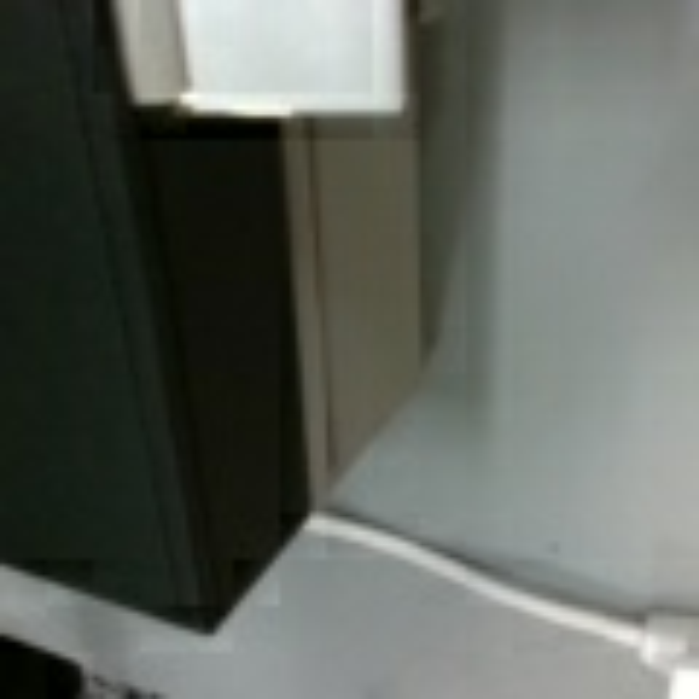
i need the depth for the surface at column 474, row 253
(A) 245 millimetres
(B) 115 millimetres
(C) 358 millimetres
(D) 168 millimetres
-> A
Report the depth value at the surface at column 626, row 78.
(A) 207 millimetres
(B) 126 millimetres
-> A
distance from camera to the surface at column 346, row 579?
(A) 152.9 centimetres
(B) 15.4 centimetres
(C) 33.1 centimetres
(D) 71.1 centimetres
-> C
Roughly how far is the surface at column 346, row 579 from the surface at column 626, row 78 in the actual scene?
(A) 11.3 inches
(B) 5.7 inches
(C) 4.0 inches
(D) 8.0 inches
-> D
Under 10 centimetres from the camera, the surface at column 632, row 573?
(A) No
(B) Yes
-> A
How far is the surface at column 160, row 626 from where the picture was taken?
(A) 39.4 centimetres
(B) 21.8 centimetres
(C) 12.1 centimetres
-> A
